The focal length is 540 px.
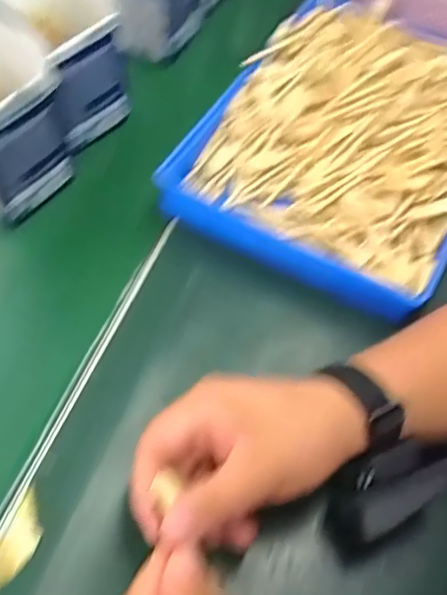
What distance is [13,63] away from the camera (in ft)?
1.39

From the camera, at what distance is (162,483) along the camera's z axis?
0.27 metres

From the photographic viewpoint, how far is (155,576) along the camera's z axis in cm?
25.8

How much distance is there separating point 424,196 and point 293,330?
0.478ft

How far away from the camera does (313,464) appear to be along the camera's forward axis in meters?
0.29

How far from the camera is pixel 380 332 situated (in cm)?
42.8

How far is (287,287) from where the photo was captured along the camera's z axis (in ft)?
1.48

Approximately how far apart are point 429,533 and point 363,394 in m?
0.12

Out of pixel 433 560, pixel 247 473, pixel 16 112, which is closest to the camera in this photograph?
pixel 247 473

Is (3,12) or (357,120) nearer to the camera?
(3,12)

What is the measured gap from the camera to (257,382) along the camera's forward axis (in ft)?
1.01

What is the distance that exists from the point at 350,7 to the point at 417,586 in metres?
0.52

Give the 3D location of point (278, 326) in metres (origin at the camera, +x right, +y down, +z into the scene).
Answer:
(0.045, 0.026, 0.453)

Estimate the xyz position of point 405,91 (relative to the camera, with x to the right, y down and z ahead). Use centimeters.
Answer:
(15.7, -17.6, 49.2)

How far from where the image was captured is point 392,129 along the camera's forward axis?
478mm

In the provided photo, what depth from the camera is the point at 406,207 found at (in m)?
0.44

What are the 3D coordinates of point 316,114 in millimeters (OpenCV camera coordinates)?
(82, -159, 499)

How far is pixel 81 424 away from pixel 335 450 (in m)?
0.26

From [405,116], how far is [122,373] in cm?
32.7

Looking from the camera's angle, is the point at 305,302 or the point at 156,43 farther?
the point at 156,43

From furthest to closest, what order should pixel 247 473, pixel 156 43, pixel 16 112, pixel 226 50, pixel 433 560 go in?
pixel 226 50 > pixel 156 43 > pixel 16 112 > pixel 433 560 > pixel 247 473

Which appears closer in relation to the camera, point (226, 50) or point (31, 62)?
point (31, 62)

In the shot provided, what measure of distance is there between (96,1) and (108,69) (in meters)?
0.08
